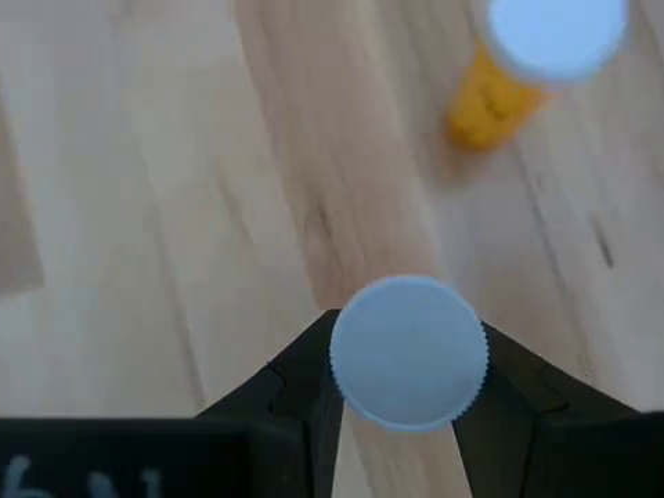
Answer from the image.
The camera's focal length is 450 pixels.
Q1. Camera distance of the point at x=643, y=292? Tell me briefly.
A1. Maybe 138 millimeters.

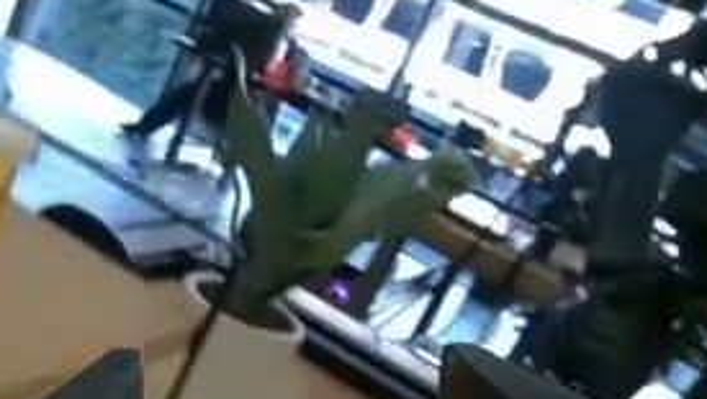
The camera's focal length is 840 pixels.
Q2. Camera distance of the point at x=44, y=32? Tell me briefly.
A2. Maybe 4708 millimeters.

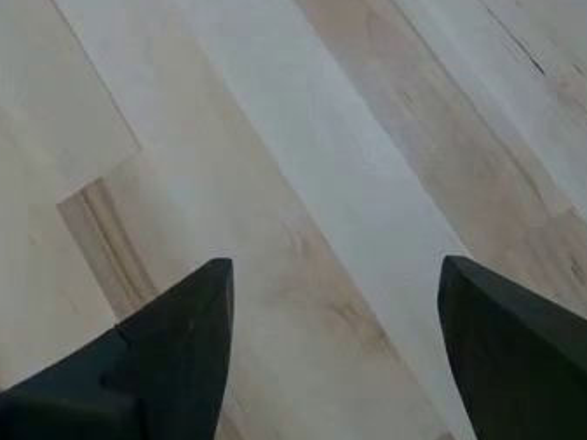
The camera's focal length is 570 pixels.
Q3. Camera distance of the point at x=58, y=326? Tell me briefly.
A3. Maybe 241 millimeters.

